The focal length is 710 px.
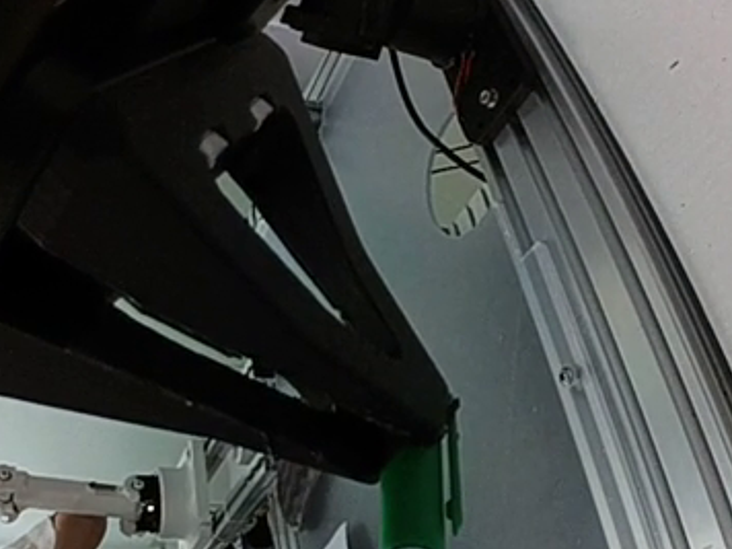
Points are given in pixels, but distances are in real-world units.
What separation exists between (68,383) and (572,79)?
1.291 feet

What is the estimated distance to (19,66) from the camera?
0.083 m

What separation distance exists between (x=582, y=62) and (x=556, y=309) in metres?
0.158

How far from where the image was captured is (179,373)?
0.111 meters

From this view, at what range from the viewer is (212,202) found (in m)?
0.095

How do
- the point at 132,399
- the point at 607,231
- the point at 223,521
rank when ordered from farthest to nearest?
the point at 223,521, the point at 607,231, the point at 132,399

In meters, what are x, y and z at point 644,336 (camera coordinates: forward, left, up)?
(0.335, -0.140, -0.029)

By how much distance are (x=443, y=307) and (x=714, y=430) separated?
25.0cm

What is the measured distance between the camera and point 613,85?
0.390 metres

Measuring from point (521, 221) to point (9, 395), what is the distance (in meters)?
0.371

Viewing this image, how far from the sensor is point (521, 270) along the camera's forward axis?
42.6 centimetres

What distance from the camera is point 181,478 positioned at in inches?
39.39

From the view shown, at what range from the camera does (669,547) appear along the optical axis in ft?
0.968

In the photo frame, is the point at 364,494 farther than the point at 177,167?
Yes

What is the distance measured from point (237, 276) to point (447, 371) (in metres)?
0.411

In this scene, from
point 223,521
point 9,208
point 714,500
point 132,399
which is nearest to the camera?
point 9,208

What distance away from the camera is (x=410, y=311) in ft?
1.820

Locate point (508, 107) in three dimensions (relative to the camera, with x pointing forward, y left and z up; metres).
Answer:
(0.451, -0.092, 0.110)

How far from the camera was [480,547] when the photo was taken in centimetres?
43.1

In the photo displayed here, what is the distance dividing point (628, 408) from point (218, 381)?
0.276 meters

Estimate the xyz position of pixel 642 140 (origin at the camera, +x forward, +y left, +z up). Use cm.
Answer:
(36.6, -15.0, 7.6)

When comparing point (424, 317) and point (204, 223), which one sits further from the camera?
point (424, 317)
